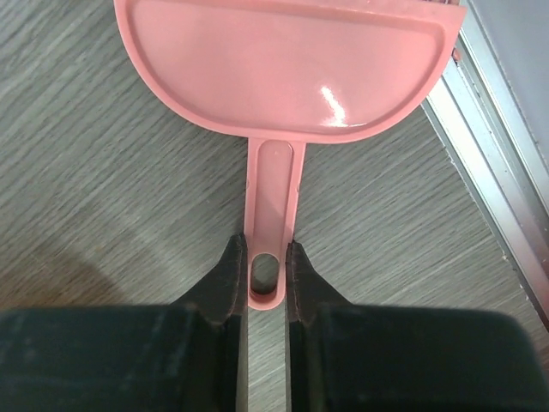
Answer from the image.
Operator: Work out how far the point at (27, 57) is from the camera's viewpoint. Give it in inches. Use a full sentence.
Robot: Seen from the camera, the point at (27, 57) lies at a depth of 4.9 inches.
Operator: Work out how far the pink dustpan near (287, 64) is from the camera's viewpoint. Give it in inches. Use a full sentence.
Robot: Seen from the camera, the pink dustpan near (287, 64) lies at a depth of 4.5 inches.
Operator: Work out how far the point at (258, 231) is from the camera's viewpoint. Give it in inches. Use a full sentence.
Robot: Seen from the camera, the point at (258, 231) lies at a depth of 5.7 inches.
